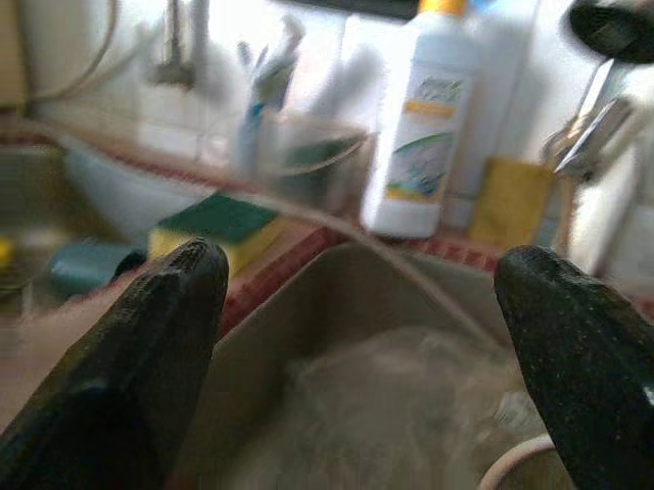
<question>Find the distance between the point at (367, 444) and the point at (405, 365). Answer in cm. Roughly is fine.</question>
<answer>About 7 cm</answer>
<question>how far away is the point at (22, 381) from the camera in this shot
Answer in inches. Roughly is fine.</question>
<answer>About 7 in</answer>
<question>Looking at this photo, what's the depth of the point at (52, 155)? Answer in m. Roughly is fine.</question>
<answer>About 0.56 m</answer>
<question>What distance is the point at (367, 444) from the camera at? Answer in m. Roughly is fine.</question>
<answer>About 0.33 m</answer>
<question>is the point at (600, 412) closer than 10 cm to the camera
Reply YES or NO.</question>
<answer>YES</answer>
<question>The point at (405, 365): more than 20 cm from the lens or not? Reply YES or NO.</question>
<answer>YES</answer>
